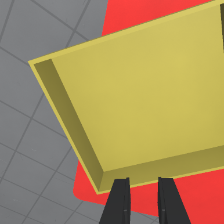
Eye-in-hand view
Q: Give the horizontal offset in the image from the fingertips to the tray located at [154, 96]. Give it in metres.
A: 0.011 m to the right
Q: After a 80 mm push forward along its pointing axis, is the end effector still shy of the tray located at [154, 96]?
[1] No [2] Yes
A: [2]
